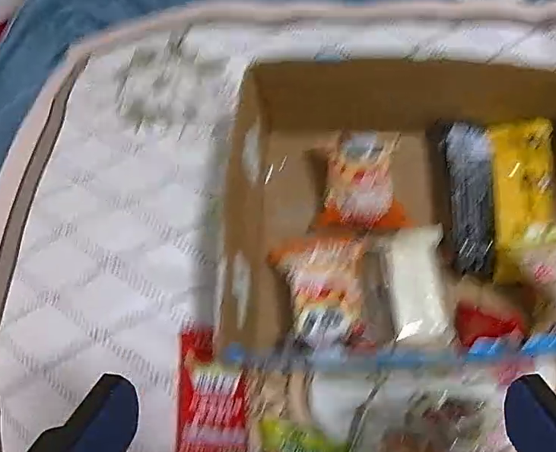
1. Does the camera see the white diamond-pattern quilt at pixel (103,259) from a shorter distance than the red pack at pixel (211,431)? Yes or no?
no
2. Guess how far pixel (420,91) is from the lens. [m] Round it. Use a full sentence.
Relative to the camera, pixel (420,91) sits at a depth of 0.41 meters.
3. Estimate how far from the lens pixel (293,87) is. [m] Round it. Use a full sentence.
Pixel (293,87) appears at a camera distance of 0.41 meters.
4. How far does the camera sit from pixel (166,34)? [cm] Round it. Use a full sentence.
From the viewpoint of this photo, pixel (166,34) is 51 centimeters away.
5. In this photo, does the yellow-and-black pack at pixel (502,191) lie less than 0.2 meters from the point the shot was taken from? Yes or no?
no
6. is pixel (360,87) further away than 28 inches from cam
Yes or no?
no
